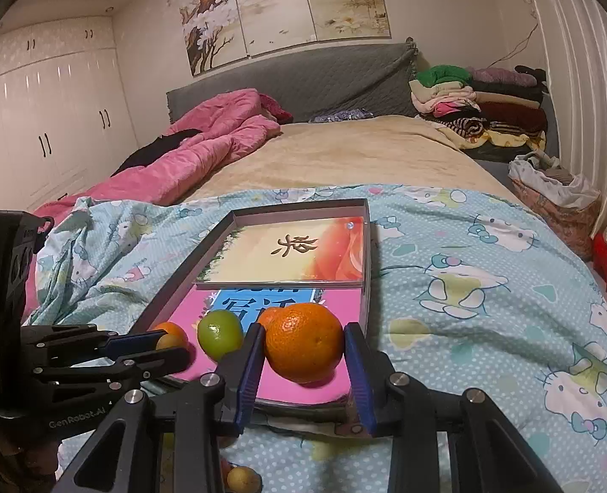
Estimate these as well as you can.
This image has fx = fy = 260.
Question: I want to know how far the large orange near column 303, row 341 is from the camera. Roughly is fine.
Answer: About 10 centimetres.

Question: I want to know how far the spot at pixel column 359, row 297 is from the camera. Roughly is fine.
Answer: About 25 centimetres.

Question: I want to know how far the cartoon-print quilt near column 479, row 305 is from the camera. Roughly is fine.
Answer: About 19 centimetres.

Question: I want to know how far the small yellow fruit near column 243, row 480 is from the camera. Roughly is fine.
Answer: About 11 centimetres.

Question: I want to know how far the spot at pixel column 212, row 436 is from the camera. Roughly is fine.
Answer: About 5 centimetres.

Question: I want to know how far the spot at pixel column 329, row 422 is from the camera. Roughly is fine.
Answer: About 14 centimetres.

